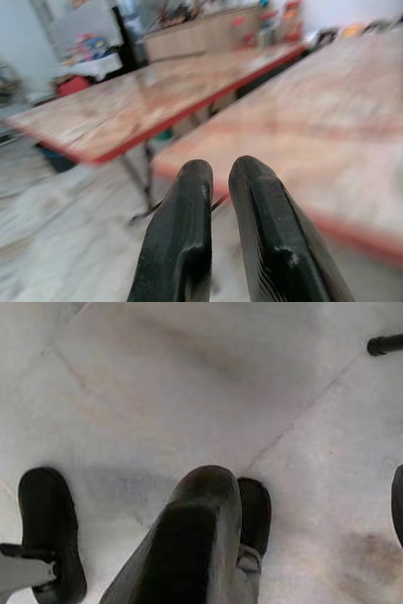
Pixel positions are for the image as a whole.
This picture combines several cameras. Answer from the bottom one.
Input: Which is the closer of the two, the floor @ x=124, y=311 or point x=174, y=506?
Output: point x=174, y=506
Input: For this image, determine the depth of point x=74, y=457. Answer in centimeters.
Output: 69.1 cm
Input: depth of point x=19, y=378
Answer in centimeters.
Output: 70.6 cm
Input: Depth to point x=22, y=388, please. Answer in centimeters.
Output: 70.5 cm
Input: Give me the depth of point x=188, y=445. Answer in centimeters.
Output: 66.1 cm
